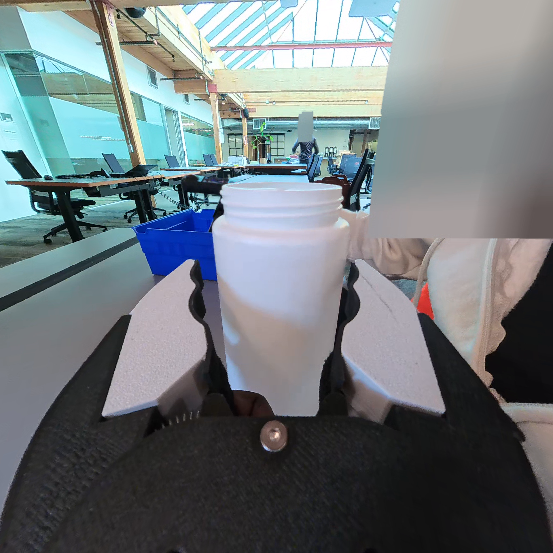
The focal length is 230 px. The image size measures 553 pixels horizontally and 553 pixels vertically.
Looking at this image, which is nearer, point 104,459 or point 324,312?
point 104,459

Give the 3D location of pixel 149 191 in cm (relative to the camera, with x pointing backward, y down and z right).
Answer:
(-324.9, -118.4, -177.3)

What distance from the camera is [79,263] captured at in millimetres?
539

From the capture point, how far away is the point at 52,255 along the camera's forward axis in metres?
0.59

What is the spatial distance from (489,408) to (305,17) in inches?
280.44

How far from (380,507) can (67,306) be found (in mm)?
494

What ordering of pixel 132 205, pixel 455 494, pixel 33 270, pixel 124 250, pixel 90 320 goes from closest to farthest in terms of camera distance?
pixel 455 494 < pixel 90 320 < pixel 33 270 < pixel 124 250 < pixel 132 205

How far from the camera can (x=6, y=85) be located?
12.230ft

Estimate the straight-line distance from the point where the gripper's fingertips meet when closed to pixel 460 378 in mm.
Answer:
102

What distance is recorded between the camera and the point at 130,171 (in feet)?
8.09

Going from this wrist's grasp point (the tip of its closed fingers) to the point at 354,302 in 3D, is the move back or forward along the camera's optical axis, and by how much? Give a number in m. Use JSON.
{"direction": "back", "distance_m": 0.049}

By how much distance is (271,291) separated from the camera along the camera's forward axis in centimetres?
10.8

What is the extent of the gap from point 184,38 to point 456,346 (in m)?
7.36

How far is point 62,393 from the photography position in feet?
0.20

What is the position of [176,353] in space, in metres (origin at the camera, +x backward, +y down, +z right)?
(-0.072, 0.024, -0.031)

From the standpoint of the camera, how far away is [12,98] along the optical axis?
381.0 centimetres

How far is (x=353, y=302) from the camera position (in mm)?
97

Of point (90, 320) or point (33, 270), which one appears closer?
point (90, 320)

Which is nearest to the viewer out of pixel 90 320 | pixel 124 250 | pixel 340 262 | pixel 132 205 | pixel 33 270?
pixel 340 262

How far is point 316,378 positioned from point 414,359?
0.249 ft

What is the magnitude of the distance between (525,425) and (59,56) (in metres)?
6.58

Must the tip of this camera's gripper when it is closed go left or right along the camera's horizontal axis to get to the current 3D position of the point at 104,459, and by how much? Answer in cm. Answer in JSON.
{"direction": "left", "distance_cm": 3.6}

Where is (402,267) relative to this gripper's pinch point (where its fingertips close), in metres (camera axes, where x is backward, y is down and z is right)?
(-0.253, -0.006, 0.216)

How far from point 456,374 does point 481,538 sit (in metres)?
0.04

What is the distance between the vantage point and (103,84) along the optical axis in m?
4.72

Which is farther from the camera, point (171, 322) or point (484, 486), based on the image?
point (171, 322)

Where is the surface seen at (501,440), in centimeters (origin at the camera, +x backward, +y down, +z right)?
(-5.2, 3.7, 5.0)
